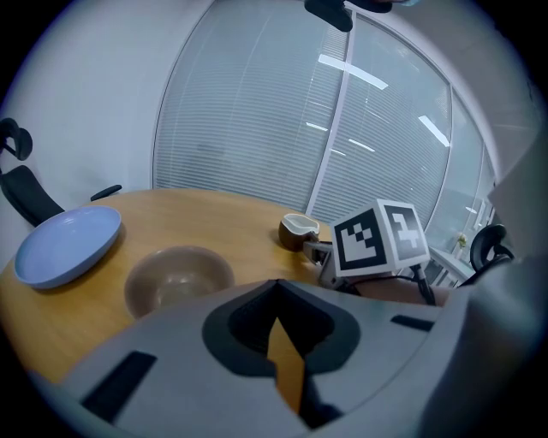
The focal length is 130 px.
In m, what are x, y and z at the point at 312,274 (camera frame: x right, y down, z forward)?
(0.073, 0.109, 0.238)

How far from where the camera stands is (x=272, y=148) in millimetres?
600

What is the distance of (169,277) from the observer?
13.1 cm

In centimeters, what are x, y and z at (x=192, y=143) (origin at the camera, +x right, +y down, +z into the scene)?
(-46.5, -42.7, 59.0)

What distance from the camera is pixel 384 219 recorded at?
0.092 meters

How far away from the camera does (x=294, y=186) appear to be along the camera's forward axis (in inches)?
26.37

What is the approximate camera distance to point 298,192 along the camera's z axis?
68.3 cm

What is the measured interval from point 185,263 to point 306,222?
0.890ft

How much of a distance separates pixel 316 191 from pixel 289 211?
7.67 inches

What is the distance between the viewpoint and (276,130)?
566 mm

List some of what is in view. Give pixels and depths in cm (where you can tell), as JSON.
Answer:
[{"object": "bowl", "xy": [177, 276], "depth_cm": 13.8}, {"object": "plate", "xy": [66, 243]}]

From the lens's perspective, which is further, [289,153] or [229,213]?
[289,153]

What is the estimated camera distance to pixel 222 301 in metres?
0.065

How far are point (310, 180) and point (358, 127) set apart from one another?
1.286 ft

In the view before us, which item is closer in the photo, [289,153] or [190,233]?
[190,233]

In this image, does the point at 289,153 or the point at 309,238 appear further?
the point at 289,153

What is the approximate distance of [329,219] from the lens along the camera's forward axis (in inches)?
28.25

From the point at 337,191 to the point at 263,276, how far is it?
0.628m
